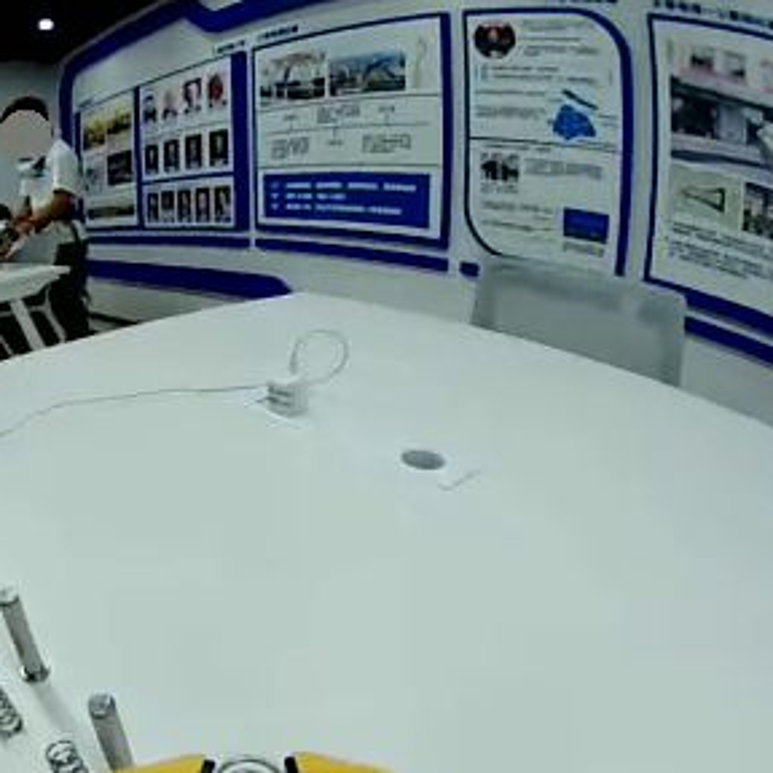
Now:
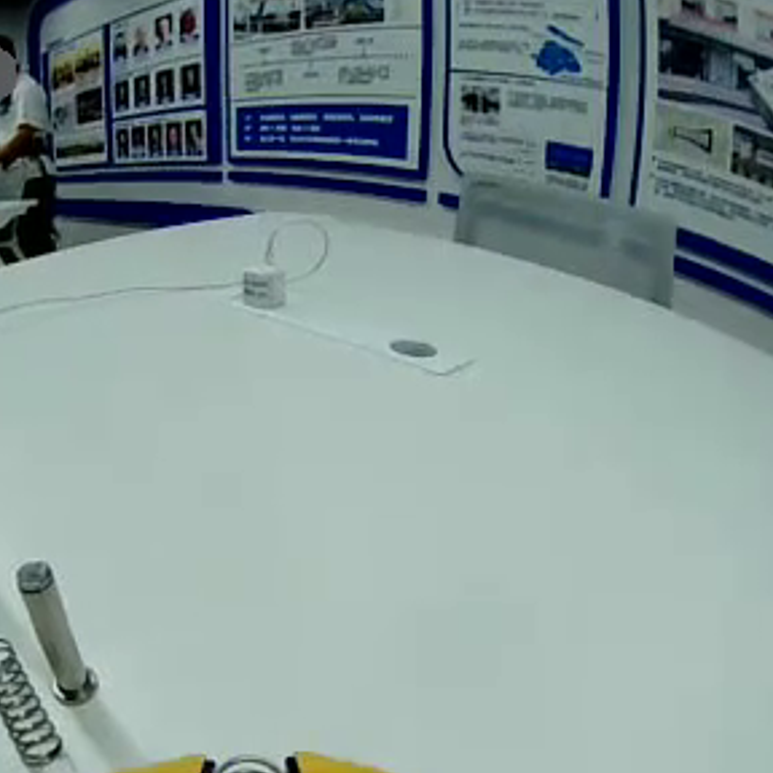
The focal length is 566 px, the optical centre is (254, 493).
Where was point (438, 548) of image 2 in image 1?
[428, 665]
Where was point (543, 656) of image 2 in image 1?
[508, 759]
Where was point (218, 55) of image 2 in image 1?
[245, 121]
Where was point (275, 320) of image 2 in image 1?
[296, 428]
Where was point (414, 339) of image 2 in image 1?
[425, 449]
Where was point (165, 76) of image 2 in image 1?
[193, 141]
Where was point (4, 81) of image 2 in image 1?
[37, 145]
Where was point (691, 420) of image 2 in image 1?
[682, 517]
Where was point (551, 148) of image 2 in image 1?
[568, 215]
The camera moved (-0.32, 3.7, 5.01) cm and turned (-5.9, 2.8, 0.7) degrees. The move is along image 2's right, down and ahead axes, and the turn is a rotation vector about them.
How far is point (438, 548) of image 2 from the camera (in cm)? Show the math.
In image 1: (428, 665)
Lens distortion: too large to triangulate
Depth by eye ≈ 25.1 cm
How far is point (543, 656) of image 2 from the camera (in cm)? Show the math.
In image 1: (508, 759)
Lens distortion: too large to triangulate
Depth by eye ≈ 19.7 cm
